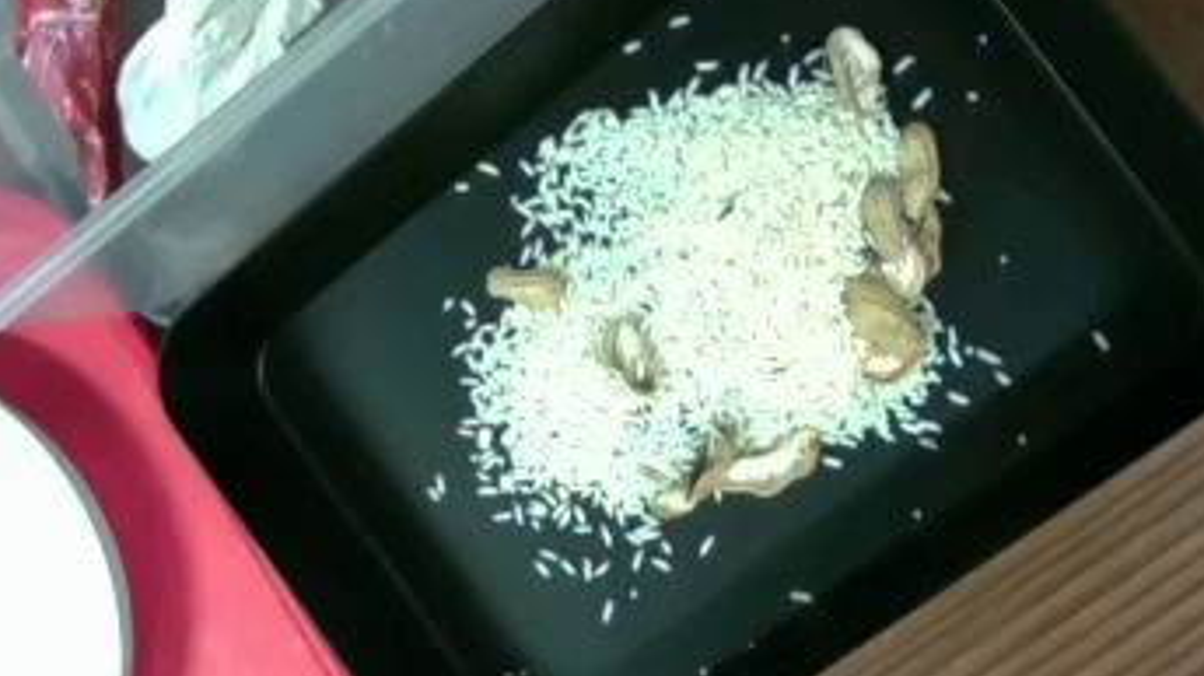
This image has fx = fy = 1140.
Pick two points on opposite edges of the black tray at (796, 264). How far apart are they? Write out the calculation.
Physical span: about 27.3 cm
Opposite edges: (327, 631), (1110, 19)
Span in the image = sqrt((1110 - 327)^2 + (631 - 19)^2) = 994 px
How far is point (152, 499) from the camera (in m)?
0.371
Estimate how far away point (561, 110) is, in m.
0.338
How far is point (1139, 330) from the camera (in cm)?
31.5
